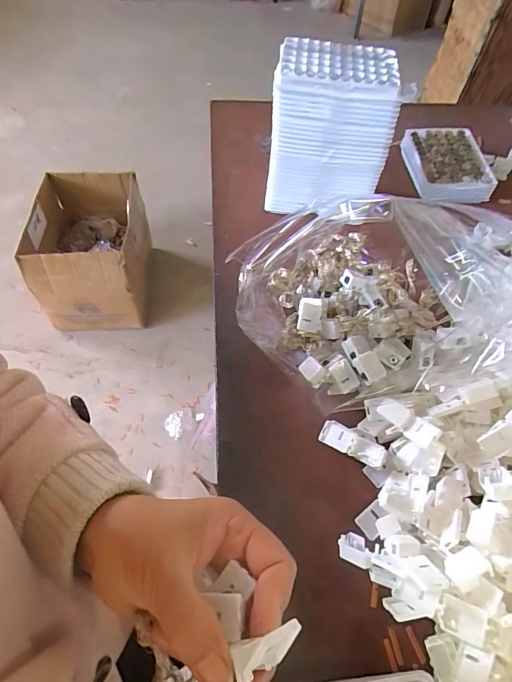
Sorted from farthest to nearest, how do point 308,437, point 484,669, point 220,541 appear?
point 308,437, point 484,669, point 220,541

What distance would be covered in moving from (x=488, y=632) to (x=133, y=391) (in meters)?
1.05

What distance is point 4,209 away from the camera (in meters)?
1.57

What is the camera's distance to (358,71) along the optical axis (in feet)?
1.31

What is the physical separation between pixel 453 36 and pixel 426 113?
0.77 m

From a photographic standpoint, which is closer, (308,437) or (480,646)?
(480,646)

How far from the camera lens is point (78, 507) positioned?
230 millimetres

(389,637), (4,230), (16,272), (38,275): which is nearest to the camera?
(389,637)

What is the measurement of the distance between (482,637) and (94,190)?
1358 mm

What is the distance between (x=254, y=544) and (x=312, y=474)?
0.14 meters

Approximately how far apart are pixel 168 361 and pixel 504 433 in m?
1.01

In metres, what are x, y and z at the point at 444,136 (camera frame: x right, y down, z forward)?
(0.275, -0.298, 0.581)

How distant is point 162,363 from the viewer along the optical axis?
120.8 centimetres

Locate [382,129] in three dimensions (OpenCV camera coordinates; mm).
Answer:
(132, -221, 417)

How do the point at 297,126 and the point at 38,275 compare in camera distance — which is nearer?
the point at 297,126

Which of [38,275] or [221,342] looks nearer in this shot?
[221,342]

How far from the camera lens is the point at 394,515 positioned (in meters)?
0.30

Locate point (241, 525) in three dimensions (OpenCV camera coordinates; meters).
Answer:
(-0.008, 0.102, 0.222)

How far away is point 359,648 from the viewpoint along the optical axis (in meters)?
0.28

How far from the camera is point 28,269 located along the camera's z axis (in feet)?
3.39

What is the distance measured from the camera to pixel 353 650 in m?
0.28

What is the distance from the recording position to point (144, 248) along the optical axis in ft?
4.10

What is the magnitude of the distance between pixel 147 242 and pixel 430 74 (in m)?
1.11
